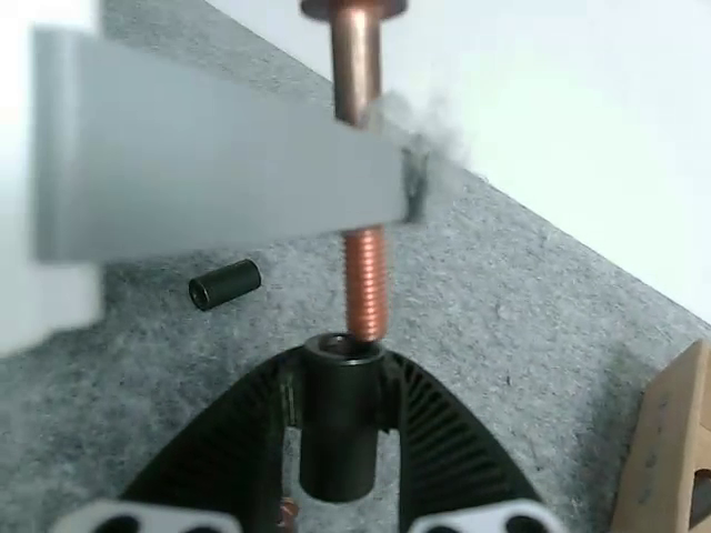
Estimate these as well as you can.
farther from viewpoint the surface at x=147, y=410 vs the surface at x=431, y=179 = surface at x=147, y=410
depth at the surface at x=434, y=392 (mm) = 110
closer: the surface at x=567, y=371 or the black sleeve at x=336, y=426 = black sleeve at x=336, y=426
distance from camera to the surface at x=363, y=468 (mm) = 119
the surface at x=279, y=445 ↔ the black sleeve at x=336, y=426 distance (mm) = 19
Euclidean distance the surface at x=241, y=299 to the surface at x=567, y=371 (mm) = 203
